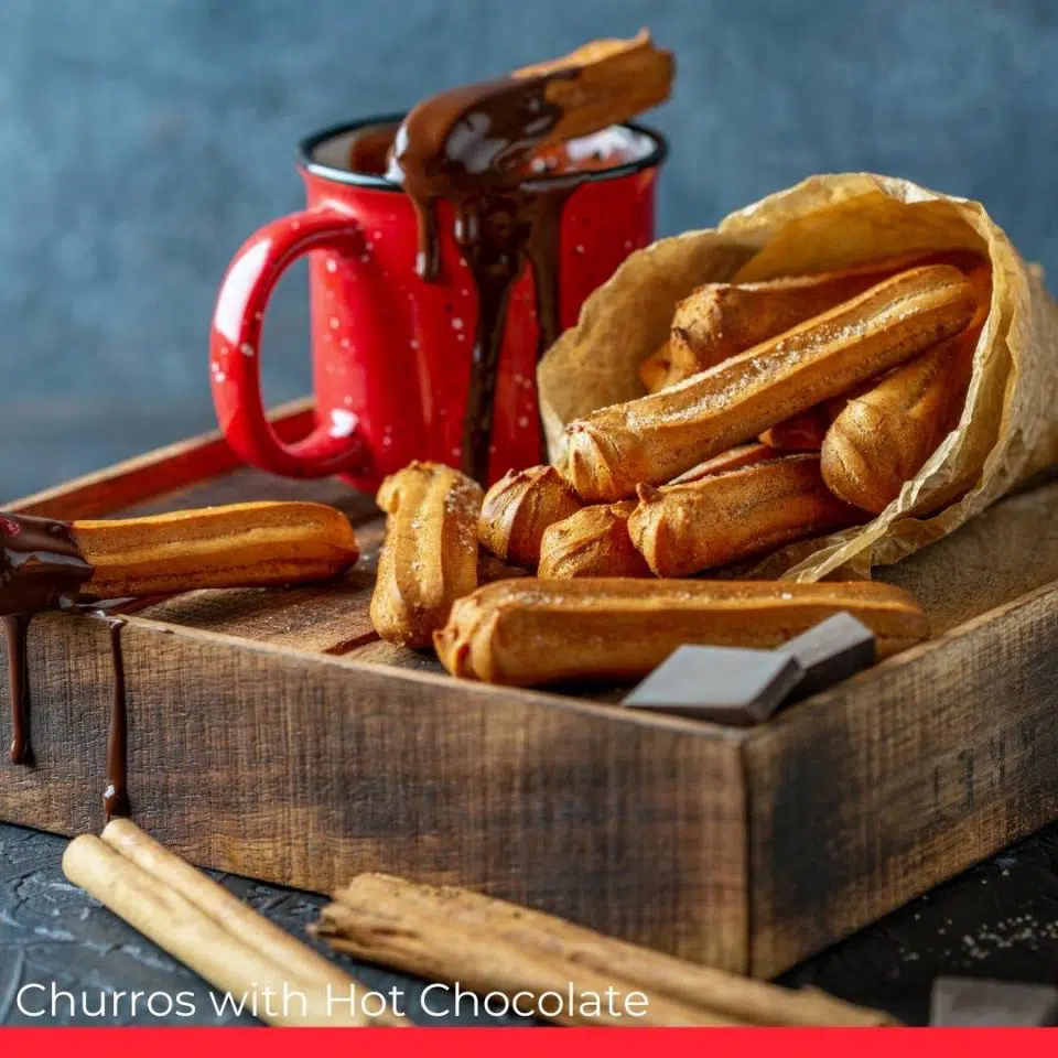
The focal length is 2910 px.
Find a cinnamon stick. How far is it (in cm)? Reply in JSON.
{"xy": [554, 958], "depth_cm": 53.6}
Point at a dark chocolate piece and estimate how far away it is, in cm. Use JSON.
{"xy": [720, 683], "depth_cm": 52.9}
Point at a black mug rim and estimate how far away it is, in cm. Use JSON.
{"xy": [387, 183], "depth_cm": 68.8}
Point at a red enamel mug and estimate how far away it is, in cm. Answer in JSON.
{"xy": [405, 314], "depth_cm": 70.5}
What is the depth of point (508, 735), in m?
0.546
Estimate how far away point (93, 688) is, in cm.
59.7
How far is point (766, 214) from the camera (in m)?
0.668
